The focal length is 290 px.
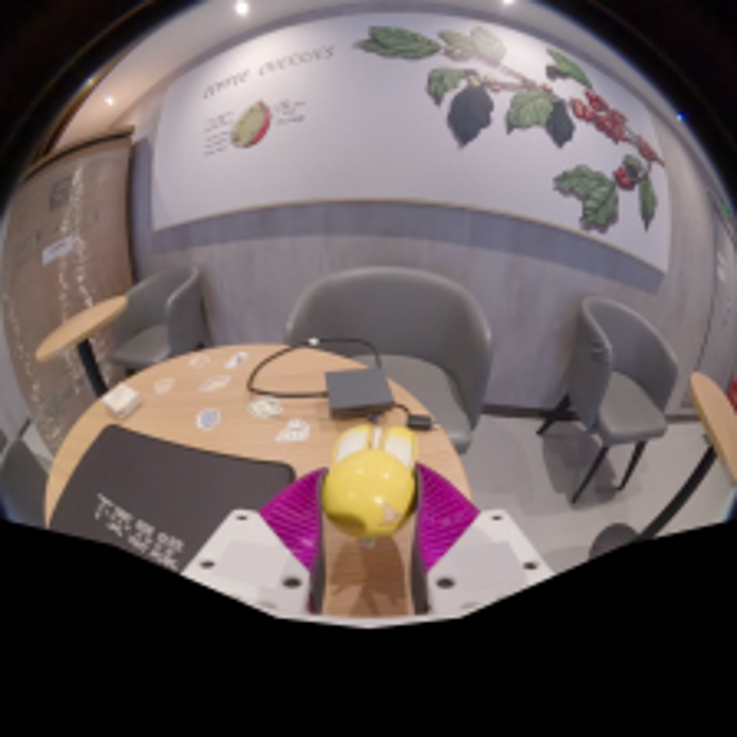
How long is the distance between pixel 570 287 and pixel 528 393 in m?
0.636

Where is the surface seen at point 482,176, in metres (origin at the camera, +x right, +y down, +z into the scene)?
(0.453, -0.767, 0.897)

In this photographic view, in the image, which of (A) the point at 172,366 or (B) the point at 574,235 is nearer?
(A) the point at 172,366

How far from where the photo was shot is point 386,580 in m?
0.169

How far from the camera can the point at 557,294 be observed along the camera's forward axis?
111.4 cm

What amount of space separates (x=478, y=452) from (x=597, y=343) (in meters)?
0.773

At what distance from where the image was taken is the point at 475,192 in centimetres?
94.6

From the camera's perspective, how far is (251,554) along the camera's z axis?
0.071 meters

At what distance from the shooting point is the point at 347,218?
1142mm

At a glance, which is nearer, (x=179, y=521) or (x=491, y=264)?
(x=179, y=521)

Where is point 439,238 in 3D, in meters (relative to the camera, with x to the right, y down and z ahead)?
(0.299, -0.550, 1.118)

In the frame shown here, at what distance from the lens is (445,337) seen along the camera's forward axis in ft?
3.345

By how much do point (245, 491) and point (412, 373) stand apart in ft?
2.856

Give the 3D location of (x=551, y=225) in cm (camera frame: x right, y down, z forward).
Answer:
(77.7, -60.6, 92.9)

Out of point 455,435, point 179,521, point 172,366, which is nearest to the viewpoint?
point 179,521

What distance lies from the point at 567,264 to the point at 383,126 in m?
1.005

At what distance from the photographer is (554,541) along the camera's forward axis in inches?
32.77

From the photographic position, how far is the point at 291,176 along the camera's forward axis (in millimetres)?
1038

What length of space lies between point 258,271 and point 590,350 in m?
1.567

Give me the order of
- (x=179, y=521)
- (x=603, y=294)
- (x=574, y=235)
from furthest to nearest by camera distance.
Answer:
1. (x=603, y=294)
2. (x=574, y=235)
3. (x=179, y=521)

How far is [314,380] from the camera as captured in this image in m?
0.399

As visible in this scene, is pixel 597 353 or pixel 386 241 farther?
pixel 386 241

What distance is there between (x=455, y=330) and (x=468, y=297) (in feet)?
0.408
